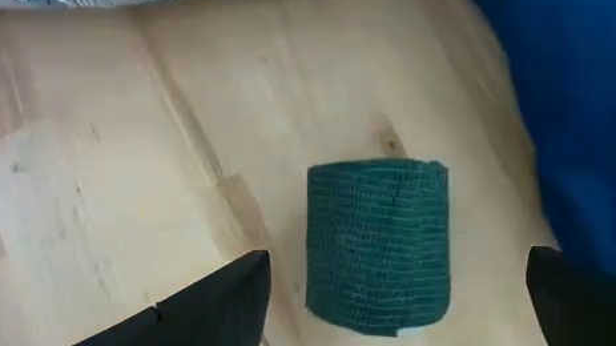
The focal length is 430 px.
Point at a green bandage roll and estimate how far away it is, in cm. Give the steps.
Location: (378, 268)
Endpoints: (377, 160), (377, 334)
Size in pixels = 334 - 160 = 174 px
True size ≈ 5.1 cm
Distance = focal length · true size / size in pixels = 430 · 5.1 / 174 = 12.6 cm
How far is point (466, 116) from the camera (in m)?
0.169
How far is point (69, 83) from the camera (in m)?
0.184
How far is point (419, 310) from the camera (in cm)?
13.0
